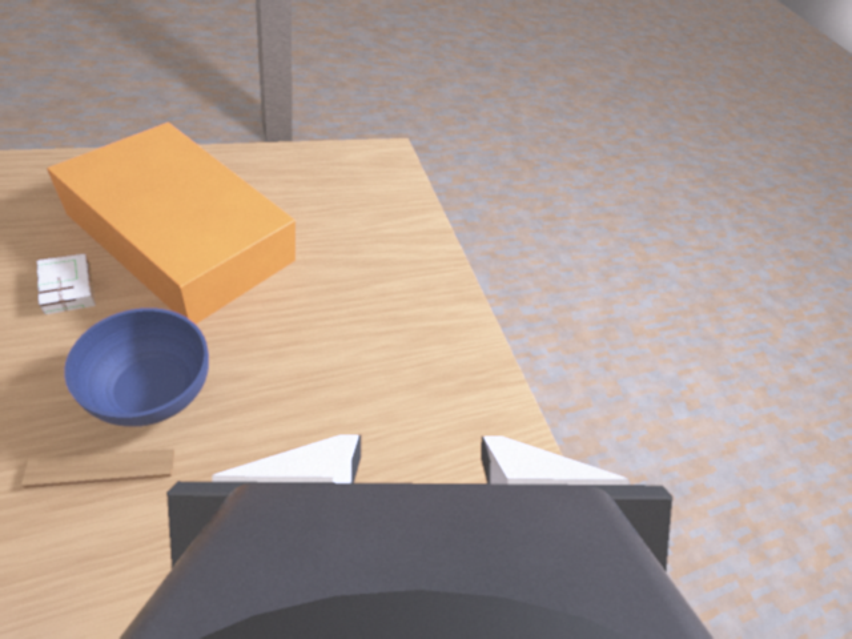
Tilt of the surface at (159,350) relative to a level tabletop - 41 degrees
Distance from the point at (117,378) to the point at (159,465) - 9.0 cm
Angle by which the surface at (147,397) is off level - 0 degrees
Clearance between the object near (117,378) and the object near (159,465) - 1.9 cm
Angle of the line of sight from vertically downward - 39 degrees
